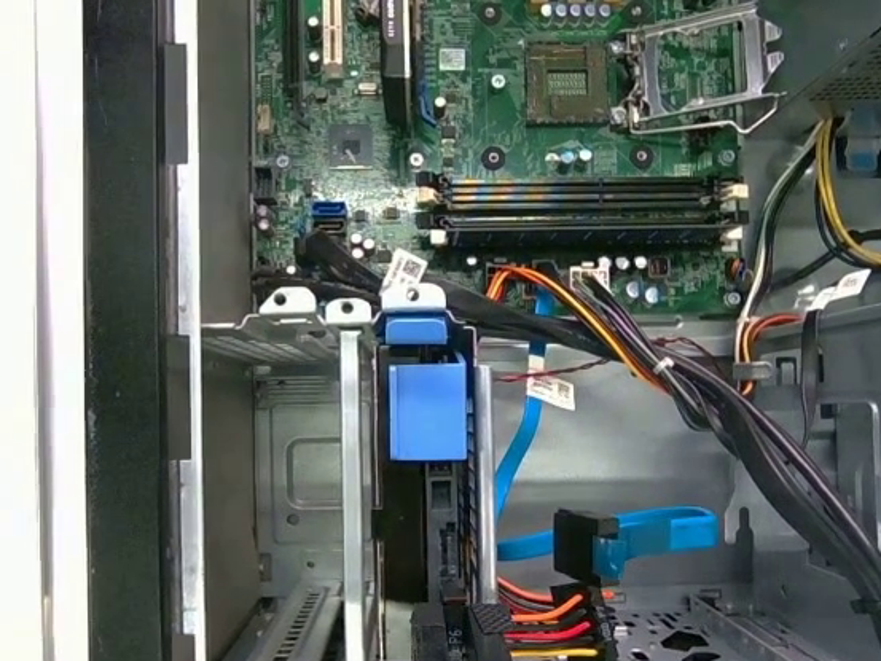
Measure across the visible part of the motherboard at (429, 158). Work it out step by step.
Actual size ≈ 24.5 cm
Endpoints: (254, 158), (738, 158)
Apparent size = 738 - 254 = 484 px
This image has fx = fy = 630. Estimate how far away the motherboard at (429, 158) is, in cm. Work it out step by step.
Distance = focal length * actual size / apparent size = 630 * 24.5 / 484 = 31.9 cm
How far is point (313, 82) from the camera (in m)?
0.318
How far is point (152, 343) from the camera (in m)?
0.156
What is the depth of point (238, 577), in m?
0.268
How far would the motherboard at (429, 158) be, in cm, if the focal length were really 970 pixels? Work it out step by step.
Distance = focal length * actual size / apparent size = 970 * 24.5 / 484 = 49.1 cm
